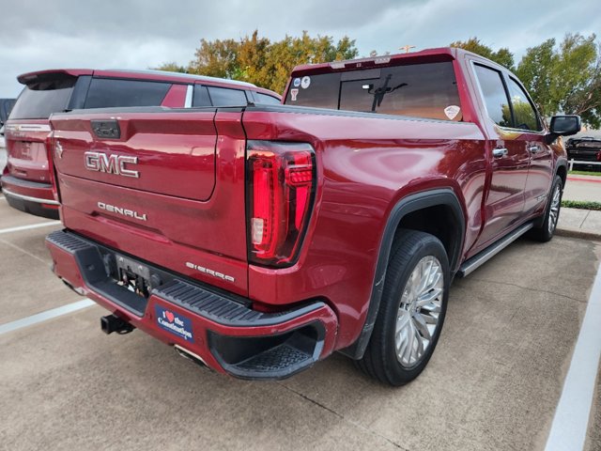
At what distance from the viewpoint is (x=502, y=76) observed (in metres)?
3.60

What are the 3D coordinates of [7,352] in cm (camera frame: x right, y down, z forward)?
(-192, 83, 272)

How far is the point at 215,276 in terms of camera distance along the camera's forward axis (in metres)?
1.71

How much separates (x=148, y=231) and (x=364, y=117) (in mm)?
1151

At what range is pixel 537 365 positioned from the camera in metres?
2.61

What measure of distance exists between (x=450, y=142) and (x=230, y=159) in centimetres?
142

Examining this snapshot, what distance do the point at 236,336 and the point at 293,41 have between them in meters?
31.9

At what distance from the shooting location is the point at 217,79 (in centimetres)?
580

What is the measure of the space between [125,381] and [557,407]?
241 cm

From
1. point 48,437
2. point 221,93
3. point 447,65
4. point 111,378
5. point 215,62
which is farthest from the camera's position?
point 215,62

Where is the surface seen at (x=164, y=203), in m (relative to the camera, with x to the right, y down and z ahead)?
(-0.60, -0.10, 1.83)

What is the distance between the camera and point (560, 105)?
31766 millimetres

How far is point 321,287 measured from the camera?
1.65 meters

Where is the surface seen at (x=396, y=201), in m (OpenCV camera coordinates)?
(0.45, -0.11, 1.93)

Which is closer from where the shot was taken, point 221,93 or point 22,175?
point 22,175

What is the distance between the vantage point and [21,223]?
20.1ft

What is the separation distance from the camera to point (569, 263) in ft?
15.1

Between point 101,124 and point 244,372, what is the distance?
4.49 feet

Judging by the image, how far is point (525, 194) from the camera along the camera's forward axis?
152 inches

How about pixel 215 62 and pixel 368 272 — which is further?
pixel 215 62

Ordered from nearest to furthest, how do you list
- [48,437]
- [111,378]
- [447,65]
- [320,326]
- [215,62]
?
[320,326] < [48,437] < [111,378] < [447,65] < [215,62]

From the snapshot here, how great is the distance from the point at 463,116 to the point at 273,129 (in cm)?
192

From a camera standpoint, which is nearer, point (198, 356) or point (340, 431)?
point (198, 356)
